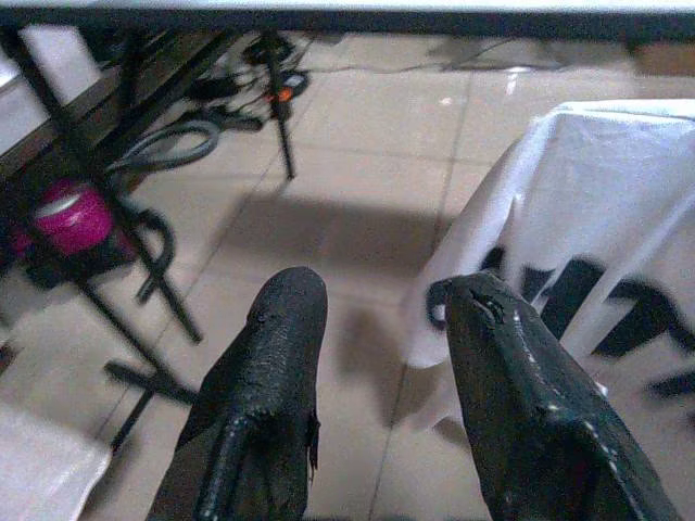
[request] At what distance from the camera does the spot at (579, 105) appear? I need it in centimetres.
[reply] 32.2 cm
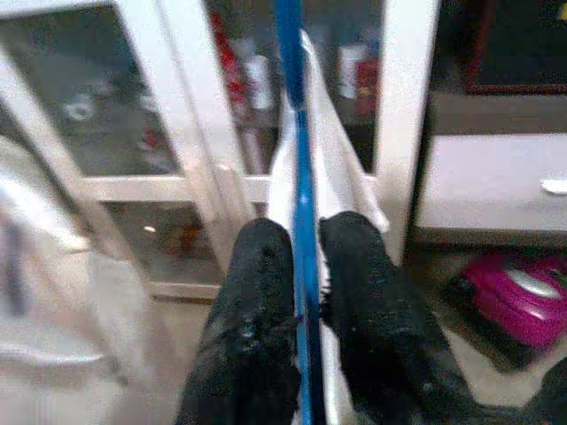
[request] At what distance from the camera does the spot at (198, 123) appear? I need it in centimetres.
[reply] 63.0 cm
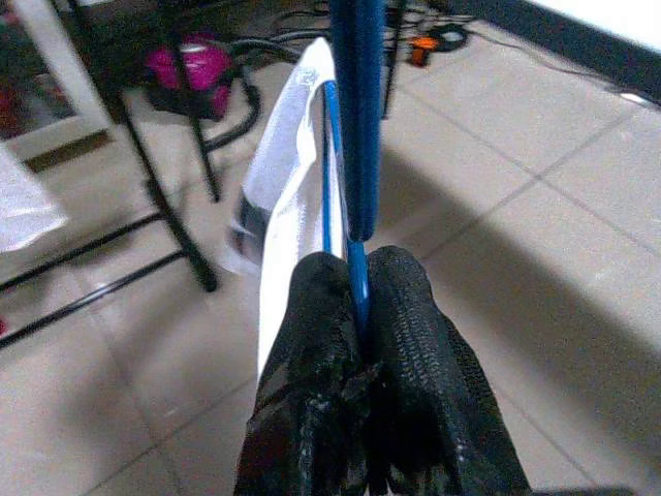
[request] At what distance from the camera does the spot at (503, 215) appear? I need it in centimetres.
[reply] 100.7 cm
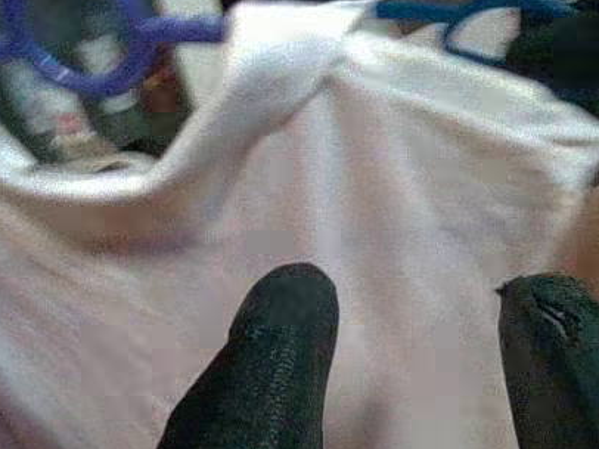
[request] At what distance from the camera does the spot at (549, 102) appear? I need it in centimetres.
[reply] 17.6 cm
